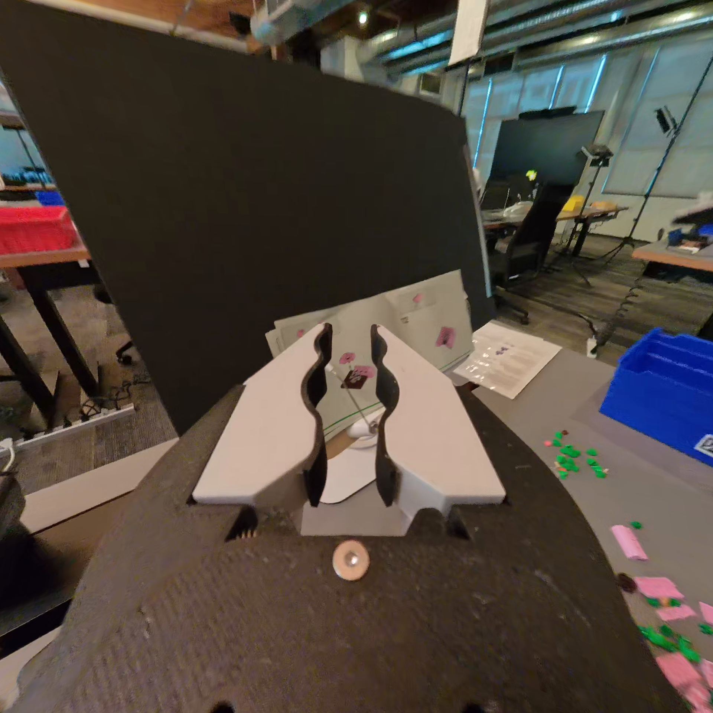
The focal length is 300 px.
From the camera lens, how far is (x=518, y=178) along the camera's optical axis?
4.257 meters

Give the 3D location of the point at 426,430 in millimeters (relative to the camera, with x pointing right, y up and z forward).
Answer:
(19, -20, 80)

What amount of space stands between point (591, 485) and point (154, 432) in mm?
1587

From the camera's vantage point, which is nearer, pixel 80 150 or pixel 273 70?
pixel 80 150

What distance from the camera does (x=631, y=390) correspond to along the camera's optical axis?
45.6 cm

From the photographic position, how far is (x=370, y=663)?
1.57 inches

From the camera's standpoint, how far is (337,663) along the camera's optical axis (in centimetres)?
4.0

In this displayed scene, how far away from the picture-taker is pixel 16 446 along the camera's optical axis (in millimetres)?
1256

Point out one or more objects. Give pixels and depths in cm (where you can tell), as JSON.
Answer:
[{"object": "matt paper booklet", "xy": [409, 335]}, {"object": "smooth white plastic stand", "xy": [347, 482], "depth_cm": 38.1}, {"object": "glossy blue plastic bin", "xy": [667, 389], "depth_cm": 42.1}, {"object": "glossy clear sleeve", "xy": [505, 360]}]

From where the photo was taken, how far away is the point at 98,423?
4.650ft

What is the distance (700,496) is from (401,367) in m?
0.530

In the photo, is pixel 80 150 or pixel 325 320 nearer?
pixel 80 150

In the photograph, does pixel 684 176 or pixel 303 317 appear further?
pixel 684 176

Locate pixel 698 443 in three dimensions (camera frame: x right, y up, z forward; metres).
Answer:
(0.479, -0.121, 0.419)

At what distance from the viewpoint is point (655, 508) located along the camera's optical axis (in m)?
0.364

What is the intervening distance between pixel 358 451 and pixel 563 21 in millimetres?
6084

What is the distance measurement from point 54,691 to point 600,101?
304.95 inches

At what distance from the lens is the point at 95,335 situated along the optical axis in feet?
6.957
